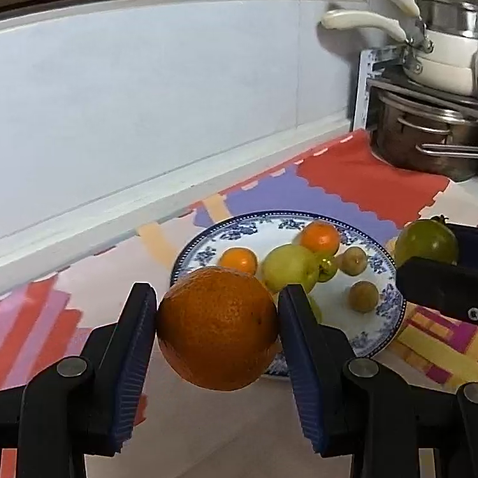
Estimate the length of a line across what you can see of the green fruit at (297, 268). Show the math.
Real size ≈ 5.0 cm
Endpoints: (262, 268), (318, 269)
Size in the image = √((318 − 262)² + (269 − 268)²) = 56 px
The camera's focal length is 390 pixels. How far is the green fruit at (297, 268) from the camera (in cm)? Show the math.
Distance from the camera = focal length × real size ÷ size in the image = 390 × 5.0 ÷ 56 = 34.8 cm
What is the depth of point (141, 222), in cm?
41.8
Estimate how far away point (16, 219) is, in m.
0.339
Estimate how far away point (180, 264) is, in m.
0.372
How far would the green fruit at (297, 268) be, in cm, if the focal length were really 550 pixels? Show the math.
Distance from the camera = focal length × real size ÷ size in the image = 550 × 5.0 ÷ 56 = 49.1 cm
